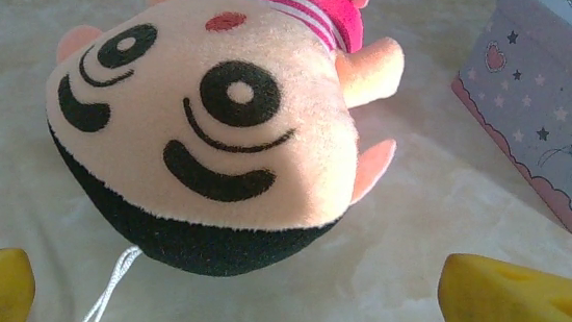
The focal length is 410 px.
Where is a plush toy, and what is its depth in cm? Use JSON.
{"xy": [201, 122], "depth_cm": 11.6}
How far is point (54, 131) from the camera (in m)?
0.141
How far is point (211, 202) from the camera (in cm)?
11.6
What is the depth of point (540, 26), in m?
0.203
